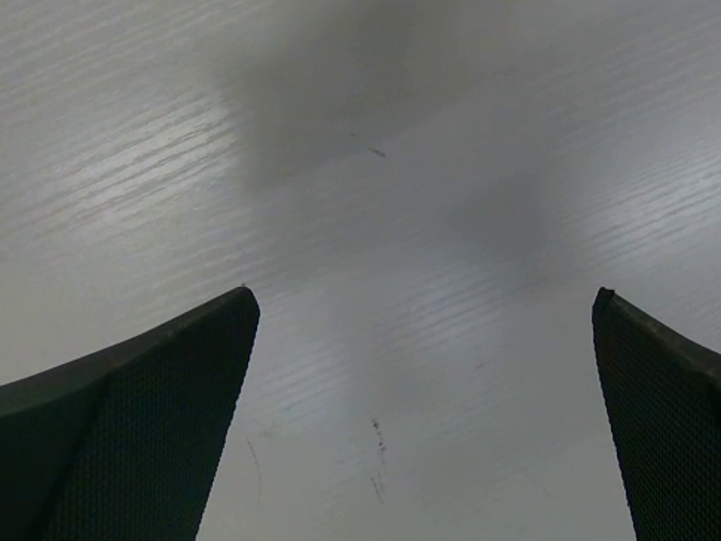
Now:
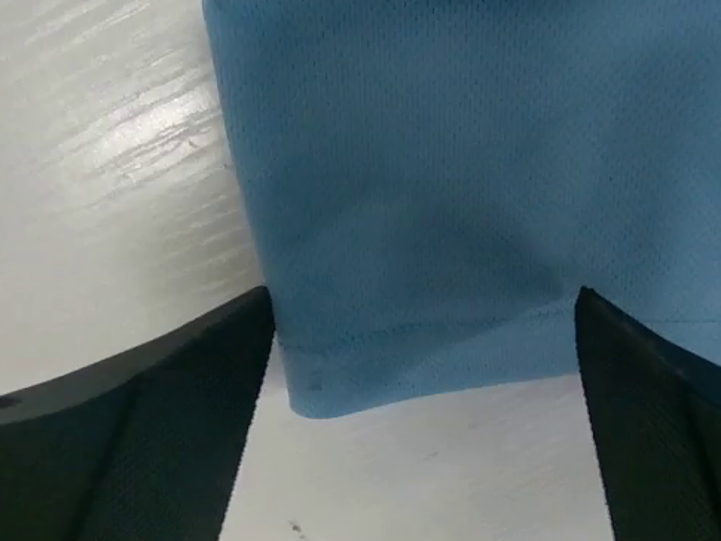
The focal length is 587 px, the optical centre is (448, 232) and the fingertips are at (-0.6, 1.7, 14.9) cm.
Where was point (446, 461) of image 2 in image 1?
[494, 371]
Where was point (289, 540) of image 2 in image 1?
[369, 436]
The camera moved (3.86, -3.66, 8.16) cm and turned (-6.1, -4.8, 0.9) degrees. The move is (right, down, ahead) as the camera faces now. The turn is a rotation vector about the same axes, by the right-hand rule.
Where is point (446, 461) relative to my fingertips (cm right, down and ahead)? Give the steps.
Match in image 1: (494, 371)
Lens distortion: small
With the camera's turn undone = (494, 371) rotated by (6.1, 4.8, -0.9) degrees = (544, 306)
Disparity in y = 306 − 461 = -155 px
Pixels from centre = 306 − 232 = 74 px
Depth = (focal length × move down − pixels from centre × move ahead) / disparity = (587 × (-3.66) − 74 × 8.16) / (-155) = (-2148.42 − 603.84) / (-155) = -2752.26 / (-155) = 17.8 cm
Right of the camera = (x − centre x) × depth / focal length = (446 − 448) × 17.8 / 587 = -0.1 cm
Down from the camera = (y − centre y) × depth / focal length = (461 − 232) × 17.8 / 587 = 6.9 cm
From the fingertips = (right, down, depth) − fingertips = (-0.1, 6.9, 17.8) − (-0.6, 1.7, 14.9) = (0.5, 5.2, 2.9) cm
If I closed now, would that point be between the fingertips? no
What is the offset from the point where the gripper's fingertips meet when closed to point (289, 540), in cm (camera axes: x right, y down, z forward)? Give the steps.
Match in image 1: (369, 436)
Lens distortion: small
With the camera's turn undone = (369, 436) rotated by (6.1, 4.8, -0.9) degrees = (423, 368)
Disparity in y = 368 − 540 = -172 px
Pixels from centre = 368 − 232 = 136 px
Depth = (focal length × move down − pixels from centre × move ahead) / disparity = (587 × (-3.66) − 136 × 8.16) / (-172) = (-2148.42 − 1109.76) / (-172) = -3258.18 / (-172) = 18.9 cm
Right of the camera = (x − centre x) × depth / focal length = (289 − 448) × 18.9 / 587 = -5.1 cm
Down from the camera = (y − centre y) × depth / focal length = (540 − 232) × 18.9 / 587 = 9.9 cm
From the fingertips = (right, down, depth) − fingertips = (-5.1, 9.9, 18.9) − (-0.6, 1.7, 14.9) = (-4.5, 8.2, 4.0) cm
If I closed now, would that point be between the fingertips? no
